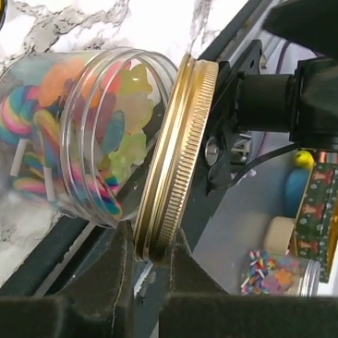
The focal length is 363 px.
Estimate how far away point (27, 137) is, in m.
0.153
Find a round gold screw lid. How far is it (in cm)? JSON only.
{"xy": [175, 148], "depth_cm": 12.0}
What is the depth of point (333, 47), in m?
0.215
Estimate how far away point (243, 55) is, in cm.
42.5
